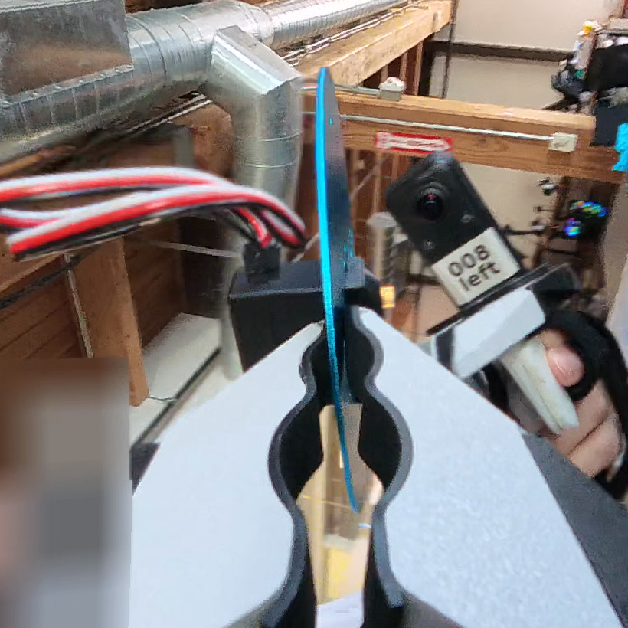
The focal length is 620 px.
What's the range from the camera to the thin blue disc at x=331, y=194? Round it. -> 14 cm
What distance separates the spot at x=179, y=521 from the camera? Round it. -> 8 cm
Is the camera closer to the black servo block at x=273, y=306 than to the spot at x=459, y=139? -> yes
What's the camera depth reading for the spot at x=374, y=388? Round it. -> 11 cm
What's the range from the camera to the spot at x=240, y=247? Round it. -> 364 cm
Tell me how far it is between the spot at x=240, y=247 and the spot at x=459, y=139. Round it. -> 140 cm
Can you measure the thin blue disc at x=331, y=194 to the black servo block at x=273, y=306? Round it. -> 4 cm
